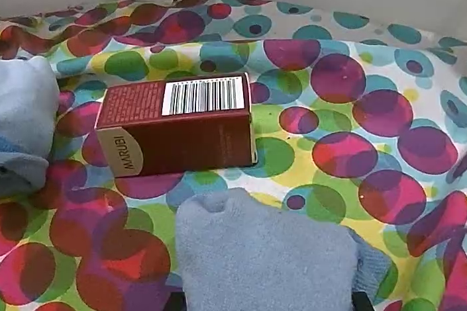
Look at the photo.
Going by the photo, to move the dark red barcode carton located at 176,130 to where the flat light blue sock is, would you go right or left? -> right
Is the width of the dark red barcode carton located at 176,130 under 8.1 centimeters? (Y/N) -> Y
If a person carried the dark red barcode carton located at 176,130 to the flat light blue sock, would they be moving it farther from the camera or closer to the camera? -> closer
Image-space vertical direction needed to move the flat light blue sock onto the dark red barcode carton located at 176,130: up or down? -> up
